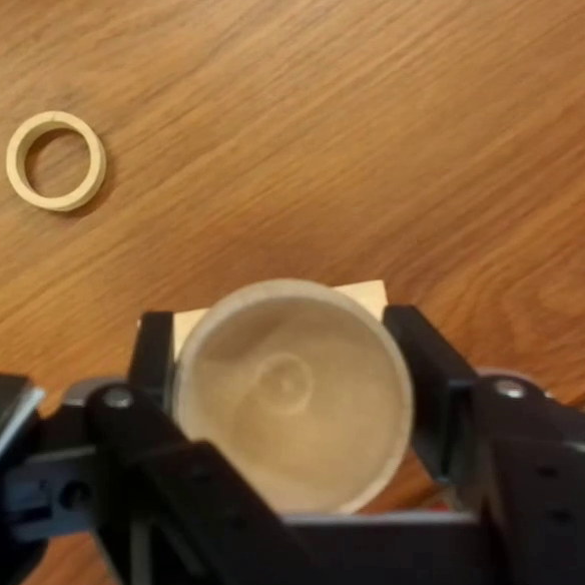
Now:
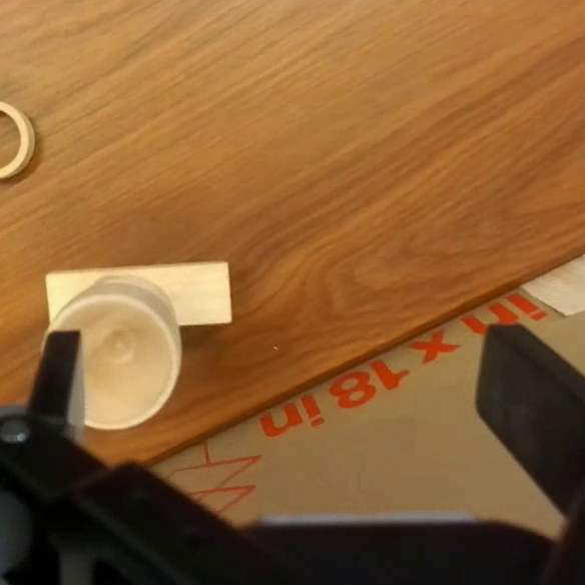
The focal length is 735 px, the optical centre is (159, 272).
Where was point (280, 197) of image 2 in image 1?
[427, 205]
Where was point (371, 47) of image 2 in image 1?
[523, 8]
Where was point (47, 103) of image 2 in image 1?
[119, 114]
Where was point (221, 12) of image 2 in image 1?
out of view
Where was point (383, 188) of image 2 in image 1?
[562, 182]
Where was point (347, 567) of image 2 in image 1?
on the gripper
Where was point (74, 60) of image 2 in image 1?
[150, 60]
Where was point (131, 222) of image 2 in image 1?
[235, 253]
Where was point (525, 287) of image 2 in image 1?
out of view
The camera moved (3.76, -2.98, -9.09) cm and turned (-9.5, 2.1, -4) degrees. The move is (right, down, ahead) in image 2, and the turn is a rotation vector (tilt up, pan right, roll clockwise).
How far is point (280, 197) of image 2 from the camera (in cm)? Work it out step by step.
Match in image 1: (427, 205)
Lens distortion: small
With the camera's turn undone = (427, 205) rotated by (9.5, -2.1, 4) degrees = (412, 99)
Shift in x = 412 - 280 = 132 px
Pixels from centre = 412 - 159 = 253 px
Depth = (focal length * move right - pixels from centre * move ahead) / shift = (735 * 3.76 - 253 * (-9.09)) / 132 = (2763.6 - (-2299.77)) / 132 = 5063.37 / 132 = 38.4 cm
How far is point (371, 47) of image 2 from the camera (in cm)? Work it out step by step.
Match in image 1: (523, 8)
Lens distortion: small
With the camera's turn undone = (523, 8) rotated by (9.5, -2.1, 4) degrees = (538, -105)
Shift in x = 538 - 371 = 167 px
Pixels from centre = 538 - 159 = 379 px
Depth = (focal length * move right - pixels from centre * move ahead) / shift = (735 * 3.76 - 379 * (-9.09)) / 167 = (2763.6 - (-3445.11)) / 167 = 6208.71 / 167 = 37.2 cm
